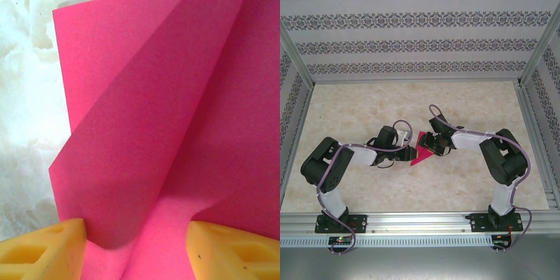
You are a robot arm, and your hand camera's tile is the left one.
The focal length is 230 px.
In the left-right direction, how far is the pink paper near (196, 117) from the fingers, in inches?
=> right by 0.7
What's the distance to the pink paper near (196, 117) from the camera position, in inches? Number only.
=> 3.0
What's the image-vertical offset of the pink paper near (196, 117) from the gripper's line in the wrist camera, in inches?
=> up by 1.8
